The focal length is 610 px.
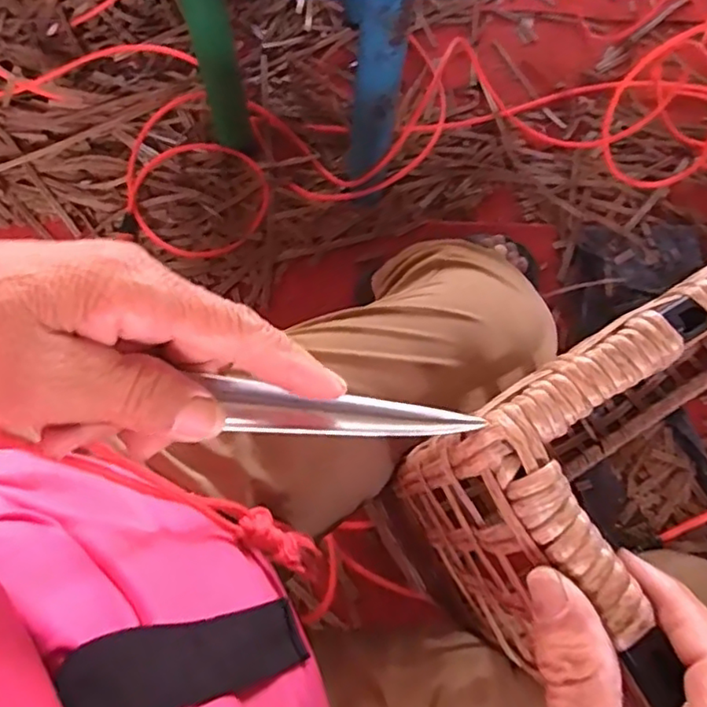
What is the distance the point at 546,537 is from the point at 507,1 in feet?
4.009

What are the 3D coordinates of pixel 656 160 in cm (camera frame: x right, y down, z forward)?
(53.8, -35.0, 106.9)

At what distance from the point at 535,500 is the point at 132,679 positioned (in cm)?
16.8

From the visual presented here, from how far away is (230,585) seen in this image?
33.5cm

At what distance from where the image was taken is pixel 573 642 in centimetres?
20.9

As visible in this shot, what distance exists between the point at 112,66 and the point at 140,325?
42.60 inches

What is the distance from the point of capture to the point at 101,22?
3.556ft

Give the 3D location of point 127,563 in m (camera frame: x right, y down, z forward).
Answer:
(-0.107, 0.096, 0.299)

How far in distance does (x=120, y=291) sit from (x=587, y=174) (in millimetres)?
1006

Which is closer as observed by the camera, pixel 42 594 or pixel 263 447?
pixel 42 594

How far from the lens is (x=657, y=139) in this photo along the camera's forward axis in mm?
1078

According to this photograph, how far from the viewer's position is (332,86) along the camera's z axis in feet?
3.578

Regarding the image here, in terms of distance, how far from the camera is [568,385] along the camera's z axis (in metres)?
0.239

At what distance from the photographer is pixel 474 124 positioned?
41.77 inches

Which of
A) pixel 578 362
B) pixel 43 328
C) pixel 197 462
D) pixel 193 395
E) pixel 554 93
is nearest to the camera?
pixel 43 328

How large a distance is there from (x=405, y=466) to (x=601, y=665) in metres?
0.238

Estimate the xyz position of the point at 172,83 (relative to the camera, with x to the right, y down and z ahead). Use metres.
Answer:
(-0.338, -0.503, 1.063)

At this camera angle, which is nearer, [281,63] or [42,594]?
[42,594]

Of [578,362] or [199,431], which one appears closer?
[199,431]

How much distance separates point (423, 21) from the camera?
1.139m

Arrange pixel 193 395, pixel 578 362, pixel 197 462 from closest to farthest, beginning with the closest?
1. pixel 193 395
2. pixel 578 362
3. pixel 197 462

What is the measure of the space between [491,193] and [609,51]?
1.359 ft

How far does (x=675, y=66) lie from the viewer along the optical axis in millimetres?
1103
